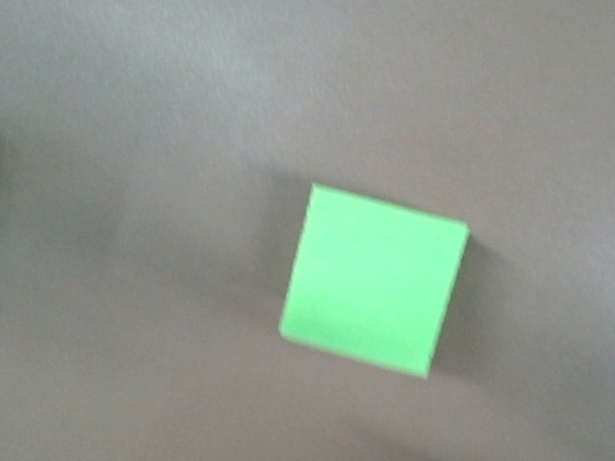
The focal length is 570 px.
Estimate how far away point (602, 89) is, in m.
0.257
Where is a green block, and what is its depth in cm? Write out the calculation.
Pixel: (374, 272)
Edges: (351, 357), (392, 203)
Apparent size = sqrt((392 - 351)^2 + (357 - 203)^2) = 159 px
True size ≈ 6.1 cm
Depth = focal length * true size / apparent size = 570 * 6.1 / 159 = 21.9 cm
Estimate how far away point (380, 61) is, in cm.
26.2
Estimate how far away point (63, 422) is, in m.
0.301
